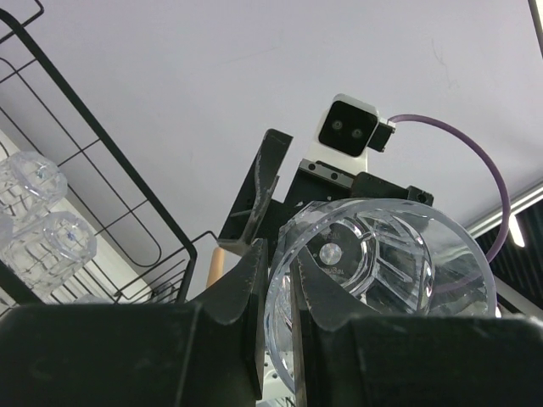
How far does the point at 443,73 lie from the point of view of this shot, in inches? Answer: 25.7
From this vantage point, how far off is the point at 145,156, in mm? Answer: 633
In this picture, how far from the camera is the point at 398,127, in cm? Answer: 67.8
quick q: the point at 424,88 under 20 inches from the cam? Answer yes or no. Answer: No
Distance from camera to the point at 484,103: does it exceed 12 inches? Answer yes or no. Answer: Yes
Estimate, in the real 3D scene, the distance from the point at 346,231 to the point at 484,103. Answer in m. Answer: 0.697
